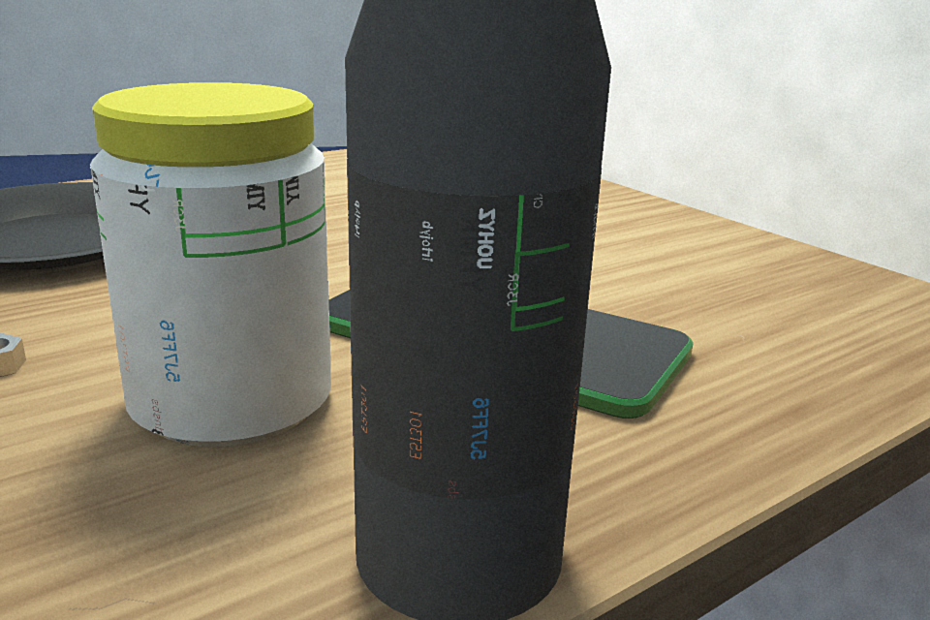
What is the distance between the camera and the point at (613, 189)? No need to be exact. Write numbers in words. Answer: Sixty-two centimetres.
Which one is closer up, the jar @ (214, 258) or the point at (534, 160)? Answer: The point at (534, 160).
the camera and the point at (568, 547) more than 16 centimetres apart? (yes/no) Answer: Yes.
The point at (307, 148) from the jar @ (214, 258), distance? No need to be exact. Write numbers in words. Answer: Five centimetres.
The point at (307, 148) — depth? No need to be exact. Write numbers in words. Answer: Twenty-eight centimetres.
What's the distance to the point at (65, 79) from the camera position? No need to be exact. Write numbers in words. Answer: Three hundred thirty-six centimetres.
